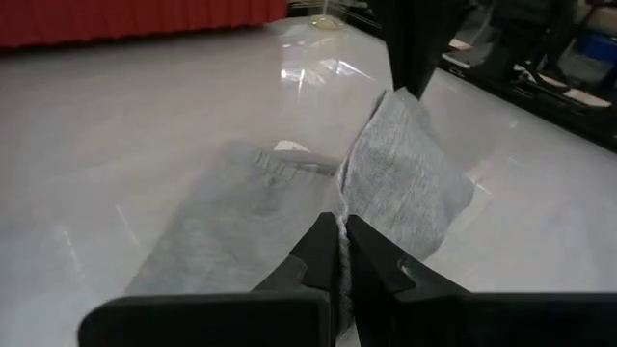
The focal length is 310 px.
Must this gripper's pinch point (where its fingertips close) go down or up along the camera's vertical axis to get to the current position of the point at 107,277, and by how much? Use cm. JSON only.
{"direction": "down", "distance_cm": 4.1}

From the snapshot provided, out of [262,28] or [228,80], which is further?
[262,28]

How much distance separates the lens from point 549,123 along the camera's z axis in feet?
1.385

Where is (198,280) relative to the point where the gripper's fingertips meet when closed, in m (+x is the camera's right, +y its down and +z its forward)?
(-0.078, 0.043, 0.078)

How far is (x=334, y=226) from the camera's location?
95 mm

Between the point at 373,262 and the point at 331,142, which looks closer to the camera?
the point at 373,262

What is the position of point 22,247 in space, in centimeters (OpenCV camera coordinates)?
(-17.9, 4.4, 19.2)

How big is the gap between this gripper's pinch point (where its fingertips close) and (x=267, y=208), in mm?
132

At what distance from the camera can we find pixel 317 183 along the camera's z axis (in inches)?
9.90

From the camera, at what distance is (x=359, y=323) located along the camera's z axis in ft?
0.274

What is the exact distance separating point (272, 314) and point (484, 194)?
305mm

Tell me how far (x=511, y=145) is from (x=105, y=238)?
414mm

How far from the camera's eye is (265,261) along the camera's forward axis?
199 mm

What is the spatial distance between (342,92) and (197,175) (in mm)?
238

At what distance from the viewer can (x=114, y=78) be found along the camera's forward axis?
1.192 feet

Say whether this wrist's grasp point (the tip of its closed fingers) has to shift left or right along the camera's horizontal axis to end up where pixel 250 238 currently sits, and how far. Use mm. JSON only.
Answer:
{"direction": "left", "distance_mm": 52}

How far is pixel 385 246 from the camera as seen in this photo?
79 millimetres

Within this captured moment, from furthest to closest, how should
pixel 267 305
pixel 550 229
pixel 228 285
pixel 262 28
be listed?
1. pixel 262 28
2. pixel 550 229
3. pixel 228 285
4. pixel 267 305

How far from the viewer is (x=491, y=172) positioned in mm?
319

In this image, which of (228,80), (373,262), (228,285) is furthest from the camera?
(228,80)

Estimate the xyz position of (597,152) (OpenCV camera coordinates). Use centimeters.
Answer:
(35.1, -3.0, 37.9)

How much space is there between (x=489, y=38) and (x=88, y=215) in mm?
535

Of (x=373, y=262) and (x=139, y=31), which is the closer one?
(x=373, y=262)

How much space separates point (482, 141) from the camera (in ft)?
1.198

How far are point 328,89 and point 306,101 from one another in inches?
2.03

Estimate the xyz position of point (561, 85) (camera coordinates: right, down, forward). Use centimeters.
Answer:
(37.1, -13.6, 45.7)

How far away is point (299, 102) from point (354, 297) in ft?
1.040
